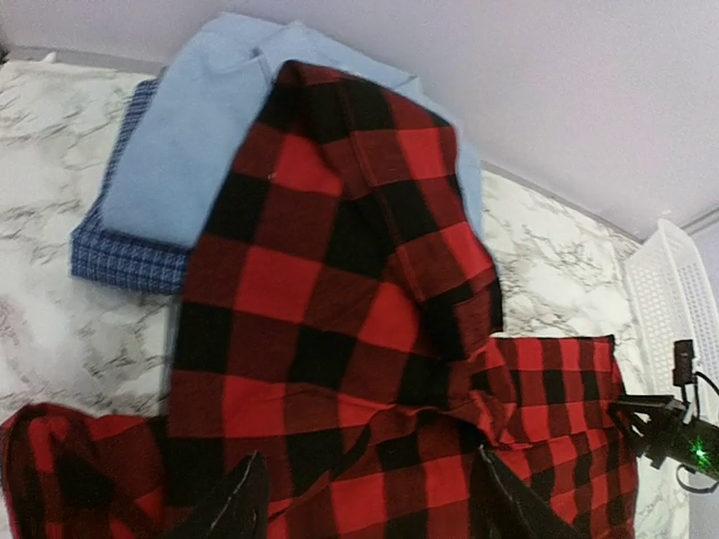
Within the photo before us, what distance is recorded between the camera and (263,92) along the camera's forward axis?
0.744ft

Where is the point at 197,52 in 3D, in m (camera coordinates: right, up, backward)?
(-0.120, 0.159, -0.217)

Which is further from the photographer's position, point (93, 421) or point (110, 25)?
point (110, 25)

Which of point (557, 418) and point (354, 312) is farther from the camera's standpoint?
point (557, 418)

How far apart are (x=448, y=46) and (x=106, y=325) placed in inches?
15.03

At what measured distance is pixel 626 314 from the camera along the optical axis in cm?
52.1

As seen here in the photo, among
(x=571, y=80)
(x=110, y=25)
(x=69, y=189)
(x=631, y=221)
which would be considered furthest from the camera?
(x=631, y=221)

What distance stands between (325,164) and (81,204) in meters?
0.197

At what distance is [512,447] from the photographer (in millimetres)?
306

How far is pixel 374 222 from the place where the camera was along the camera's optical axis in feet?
0.716

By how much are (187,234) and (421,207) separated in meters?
0.142

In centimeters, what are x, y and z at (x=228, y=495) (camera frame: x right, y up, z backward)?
(-3.0, -4.7, -6.8)

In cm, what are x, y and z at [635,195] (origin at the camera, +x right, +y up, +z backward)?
(48.1, 14.5, -55.2)

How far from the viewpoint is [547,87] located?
360 millimetres

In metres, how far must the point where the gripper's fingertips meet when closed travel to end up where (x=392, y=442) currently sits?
0.196

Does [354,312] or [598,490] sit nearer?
[354,312]

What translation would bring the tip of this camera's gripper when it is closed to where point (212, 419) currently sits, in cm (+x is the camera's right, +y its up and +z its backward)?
(-8.6, -2.6, -9.5)

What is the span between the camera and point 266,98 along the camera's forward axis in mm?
218

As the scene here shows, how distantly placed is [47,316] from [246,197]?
170mm

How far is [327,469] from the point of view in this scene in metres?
0.219

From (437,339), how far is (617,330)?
42.4cm

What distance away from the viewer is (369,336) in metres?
0.229

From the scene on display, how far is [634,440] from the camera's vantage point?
34.5 centimetres

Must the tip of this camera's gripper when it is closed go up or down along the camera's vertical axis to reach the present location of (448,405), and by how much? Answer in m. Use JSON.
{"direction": "down", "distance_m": 0.035}

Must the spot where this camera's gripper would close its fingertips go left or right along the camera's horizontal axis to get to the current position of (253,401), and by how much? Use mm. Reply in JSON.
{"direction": "left", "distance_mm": 67}

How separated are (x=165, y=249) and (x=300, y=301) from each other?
85 mm

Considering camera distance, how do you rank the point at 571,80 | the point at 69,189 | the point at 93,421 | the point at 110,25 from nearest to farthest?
the point at 93,421 < the point at 69,189 < the point at 110,25 < the point at 571,80
